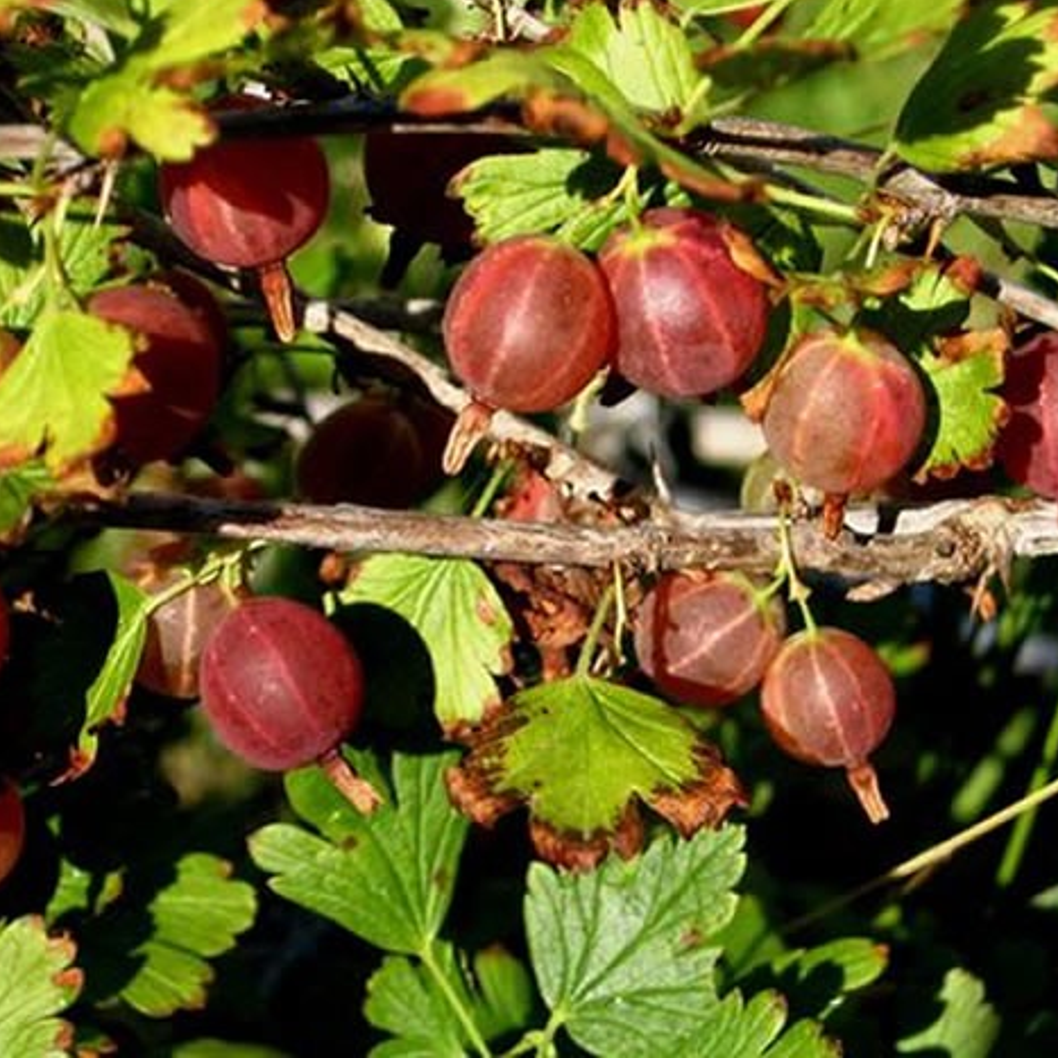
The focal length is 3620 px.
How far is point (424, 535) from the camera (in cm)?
38.5
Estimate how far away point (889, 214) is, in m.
0.371
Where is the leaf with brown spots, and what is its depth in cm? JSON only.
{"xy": [592, 769], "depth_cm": 37.7}
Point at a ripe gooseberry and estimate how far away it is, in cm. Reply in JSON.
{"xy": [250, 207], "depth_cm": 35.3}
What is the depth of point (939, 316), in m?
0.383
